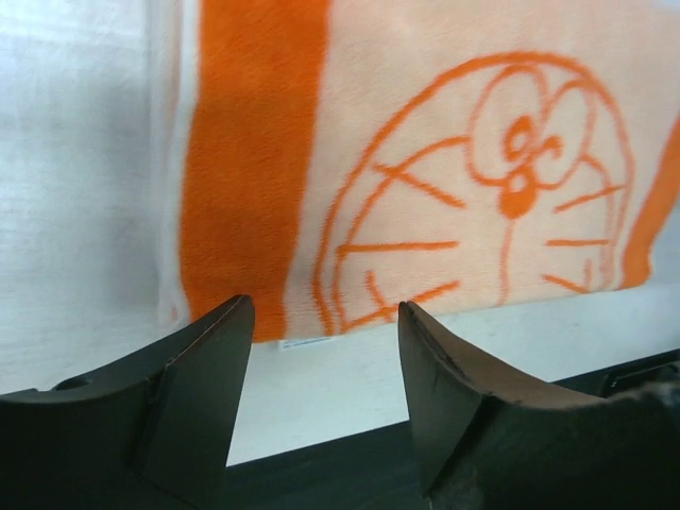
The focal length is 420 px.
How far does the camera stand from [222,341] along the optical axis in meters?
0.112

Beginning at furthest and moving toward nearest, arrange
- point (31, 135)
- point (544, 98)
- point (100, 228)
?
point (544, 98) → point (100, 228) → point (31, 135)

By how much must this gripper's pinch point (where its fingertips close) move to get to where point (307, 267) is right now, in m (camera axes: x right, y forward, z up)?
(-0.009, 0.046, 0.014)

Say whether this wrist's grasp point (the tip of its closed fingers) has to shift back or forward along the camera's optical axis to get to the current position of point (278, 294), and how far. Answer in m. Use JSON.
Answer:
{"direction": "forward", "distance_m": 0.043}

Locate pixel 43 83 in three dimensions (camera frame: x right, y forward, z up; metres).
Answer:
(-0.096, 0.134, 0.057)

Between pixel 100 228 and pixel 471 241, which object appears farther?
pixel 471 241

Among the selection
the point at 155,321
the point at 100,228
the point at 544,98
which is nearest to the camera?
the point at 100,228

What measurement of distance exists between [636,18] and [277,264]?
25.1 centimetres

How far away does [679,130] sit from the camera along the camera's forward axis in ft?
0.955

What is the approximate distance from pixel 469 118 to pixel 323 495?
0.251 metres

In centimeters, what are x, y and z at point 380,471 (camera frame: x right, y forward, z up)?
(3.1, 29.8, -15.1)

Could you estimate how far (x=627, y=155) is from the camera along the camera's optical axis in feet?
0.907

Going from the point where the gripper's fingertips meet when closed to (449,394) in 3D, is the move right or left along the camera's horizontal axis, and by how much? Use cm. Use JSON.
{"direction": "right", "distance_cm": 2.6}

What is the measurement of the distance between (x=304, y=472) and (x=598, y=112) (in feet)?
0.941

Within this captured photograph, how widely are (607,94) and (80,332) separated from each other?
0.309 m

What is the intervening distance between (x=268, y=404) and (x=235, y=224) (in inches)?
4.29

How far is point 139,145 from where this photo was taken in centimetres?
15.4

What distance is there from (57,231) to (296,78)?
10.7 cm

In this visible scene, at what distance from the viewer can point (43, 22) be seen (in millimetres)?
129

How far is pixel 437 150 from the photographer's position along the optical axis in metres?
0.209

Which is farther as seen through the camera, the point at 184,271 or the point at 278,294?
the point at 278,294

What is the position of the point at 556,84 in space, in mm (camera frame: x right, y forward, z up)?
(121, 229, 97)

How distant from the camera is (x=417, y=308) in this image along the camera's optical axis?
0.129 meters

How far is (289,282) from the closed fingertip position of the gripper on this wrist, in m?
0.048

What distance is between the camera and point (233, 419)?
124 mm

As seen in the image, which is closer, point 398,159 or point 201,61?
point 201,61

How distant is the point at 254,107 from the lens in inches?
6.31
